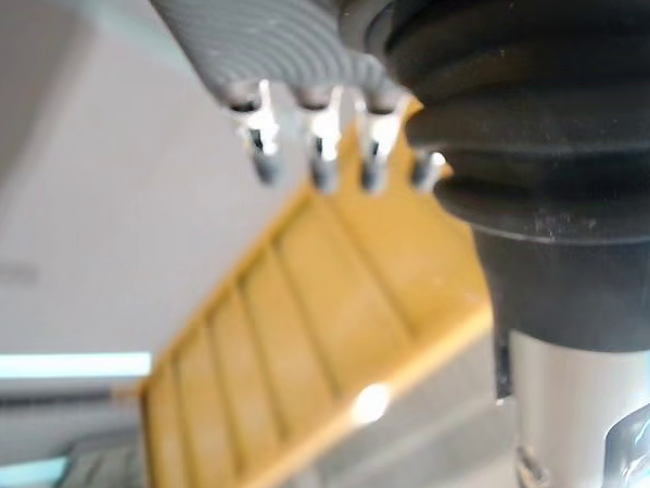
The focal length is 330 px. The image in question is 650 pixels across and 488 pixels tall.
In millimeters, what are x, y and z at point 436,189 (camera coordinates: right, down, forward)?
(26, -12, 75)

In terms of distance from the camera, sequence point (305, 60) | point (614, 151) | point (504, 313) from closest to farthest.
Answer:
1. point (614, 151)
2. point (504, 313)
3. point (305, 60)

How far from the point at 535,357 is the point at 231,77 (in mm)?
103

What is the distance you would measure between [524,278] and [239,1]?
8.3cm

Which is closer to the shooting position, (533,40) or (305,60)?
(533,40)

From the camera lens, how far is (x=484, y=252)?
68 mm

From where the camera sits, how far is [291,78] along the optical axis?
0.103 m

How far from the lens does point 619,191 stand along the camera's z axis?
0.154 feet

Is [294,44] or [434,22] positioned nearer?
[434,22]

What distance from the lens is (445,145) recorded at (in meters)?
0.063

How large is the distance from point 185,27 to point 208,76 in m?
0.016

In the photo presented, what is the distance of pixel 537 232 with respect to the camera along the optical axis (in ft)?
0.168

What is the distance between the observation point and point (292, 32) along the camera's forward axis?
0.083 metres

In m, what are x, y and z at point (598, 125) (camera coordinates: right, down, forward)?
(0.038, -0.016, 0.045)

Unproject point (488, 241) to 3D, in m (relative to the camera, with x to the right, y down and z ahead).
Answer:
(0.033, 0.000, 0.065)

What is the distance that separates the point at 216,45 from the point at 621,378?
0.363ft

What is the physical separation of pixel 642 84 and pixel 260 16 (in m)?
0.074

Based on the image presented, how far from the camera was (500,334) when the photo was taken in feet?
0.230

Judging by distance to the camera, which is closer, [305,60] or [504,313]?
[504,313]

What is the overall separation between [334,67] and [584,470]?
0.367 feet

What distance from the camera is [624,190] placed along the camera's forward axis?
4.7cm

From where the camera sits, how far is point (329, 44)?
88mm

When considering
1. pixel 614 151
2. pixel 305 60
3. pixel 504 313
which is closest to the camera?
pixel 614 151
